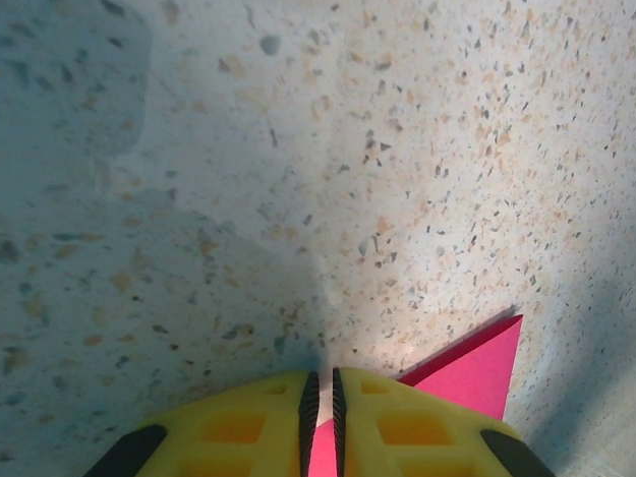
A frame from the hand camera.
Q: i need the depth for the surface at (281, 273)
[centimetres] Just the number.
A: 7.9
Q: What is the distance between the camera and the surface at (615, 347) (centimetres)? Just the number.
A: 22.0
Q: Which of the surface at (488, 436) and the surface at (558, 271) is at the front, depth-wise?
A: surface at (488, 436)
